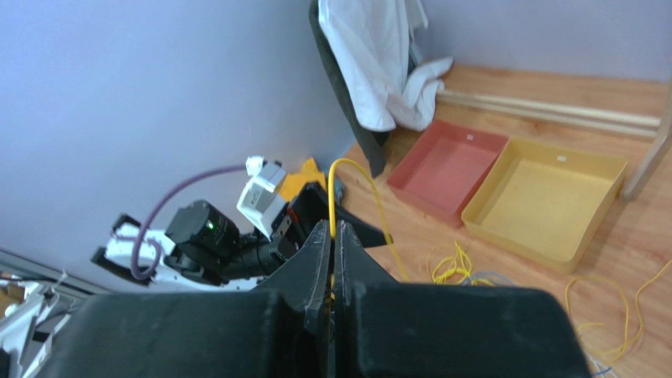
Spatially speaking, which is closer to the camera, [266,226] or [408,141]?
[266,226]

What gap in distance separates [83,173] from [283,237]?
0.561m

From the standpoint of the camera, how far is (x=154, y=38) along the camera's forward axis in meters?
0.669

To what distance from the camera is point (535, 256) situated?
1.769 feet

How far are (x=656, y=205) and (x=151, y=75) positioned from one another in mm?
928

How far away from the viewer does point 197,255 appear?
37.7cm

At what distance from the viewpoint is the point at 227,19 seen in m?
0.735

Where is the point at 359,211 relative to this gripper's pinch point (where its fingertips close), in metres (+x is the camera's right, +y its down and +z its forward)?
(0.069, 0.042, 0.683)

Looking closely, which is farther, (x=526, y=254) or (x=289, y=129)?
(x=289, y=129)

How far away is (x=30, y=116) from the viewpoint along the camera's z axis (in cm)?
60.2

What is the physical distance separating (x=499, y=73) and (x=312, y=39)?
1.585 feet

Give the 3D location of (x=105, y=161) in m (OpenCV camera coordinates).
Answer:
(-0.470, -0.054, 0.698)

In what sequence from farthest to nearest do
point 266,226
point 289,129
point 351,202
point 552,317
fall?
point 289,129 > point 351,202 > point 266,226 > point 552,317

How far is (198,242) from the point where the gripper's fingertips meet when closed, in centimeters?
26.2

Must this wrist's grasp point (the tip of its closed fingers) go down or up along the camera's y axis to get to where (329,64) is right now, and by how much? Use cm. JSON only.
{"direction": "up", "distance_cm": 24.8}

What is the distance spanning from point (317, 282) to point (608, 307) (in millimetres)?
587

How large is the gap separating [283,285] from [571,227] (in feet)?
2.105

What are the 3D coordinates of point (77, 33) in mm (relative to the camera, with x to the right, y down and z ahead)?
(-455, -277, 599)

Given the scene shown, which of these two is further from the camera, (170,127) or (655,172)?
(170,127)

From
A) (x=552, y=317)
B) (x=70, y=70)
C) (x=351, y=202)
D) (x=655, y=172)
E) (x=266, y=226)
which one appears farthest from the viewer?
(x=351, y=202)

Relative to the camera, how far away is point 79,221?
2.319 ft

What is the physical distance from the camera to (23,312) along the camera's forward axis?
1.923 ft

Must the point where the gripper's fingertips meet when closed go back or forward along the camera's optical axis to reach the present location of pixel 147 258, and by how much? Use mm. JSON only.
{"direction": "forward", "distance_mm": 340}

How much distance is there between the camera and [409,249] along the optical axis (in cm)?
70.4

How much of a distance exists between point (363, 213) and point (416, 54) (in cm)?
54.6

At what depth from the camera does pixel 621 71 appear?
0.661 m

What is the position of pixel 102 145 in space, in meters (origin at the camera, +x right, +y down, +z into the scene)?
(-0.468, -0.086, 0.683)
